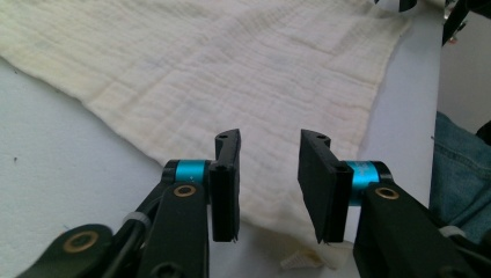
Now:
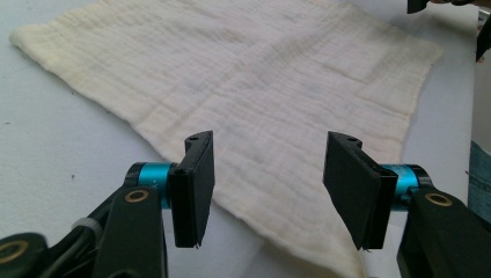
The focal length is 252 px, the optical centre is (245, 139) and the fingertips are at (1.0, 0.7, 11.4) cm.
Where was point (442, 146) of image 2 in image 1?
[409, 113]
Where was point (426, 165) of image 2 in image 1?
[393, 132]
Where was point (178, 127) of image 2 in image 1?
[135, 103]
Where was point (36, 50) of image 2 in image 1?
out of view
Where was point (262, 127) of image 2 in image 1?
[225, 101]
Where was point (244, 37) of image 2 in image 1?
[208, 11]
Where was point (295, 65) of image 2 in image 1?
[262, 38]
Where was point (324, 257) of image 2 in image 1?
[289, 225]
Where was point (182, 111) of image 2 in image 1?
[139, 87]
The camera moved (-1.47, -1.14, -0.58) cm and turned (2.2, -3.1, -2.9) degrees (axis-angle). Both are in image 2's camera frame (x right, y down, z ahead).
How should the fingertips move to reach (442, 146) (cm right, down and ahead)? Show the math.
Same point in image 1: (409, 113)
Lens distortion: small
Without the rotation = (409, 113) rotated by (-2.2, 3.1, 2.9) degrees = (430, 131)
Shift in y = 131 - 146 = -15 px
Pixels from centre = 131 - 139 = -8 px
Depth = (focal length * move down - pixels from centre * move ahead) / shift = (252 * (-1.14) - (-8) * (-0.58)) / (-15) = (-287.28 - 4.64) / (-15) = -291.92 / (-15) = 19.5 cm
Right of the camera ≈ 15.4 cm
Down from the camera ≈ 0.6 cm
From the fingertips = (right, down, depth) - fingertips = (15.4, 0.6, 19.5) - (1.0, 0.7, 11.4) = (14.4, -0.1, 8.1) cm
Would closing now pinch that exact spot? no
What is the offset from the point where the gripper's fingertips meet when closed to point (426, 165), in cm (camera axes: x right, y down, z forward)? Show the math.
Same point in image 1: (393, 132)
Lens distortion: small
Without the rotation = (393, 132) rotated by (-2.2, 3.1, 2.9) degrees = (412, 150)
Shift in y = 150 - 165 = -15 px
Pixels from centre = 150 - 139 = 11 px
Depth = (focal length * move down - pixels from centre * move ahead) / shift = (252 * (-1.14) - 11 * (-0.58)) / (-15) = (-287.28 - (-6.38)) / (-15) = -280.9 / (-15) = 18.7 cm
Right of the camera ≈ 13.6 cm
Down from the camera ≈ 1.9 cm
From the fingertips = (right, down, depth) - fingertips = (13.6, 1.9, 18.7) - (1.0, 0.7, 11.4) = (12.6, 1.2, 7.3) cm
Would closing now pinch that exact spot? no
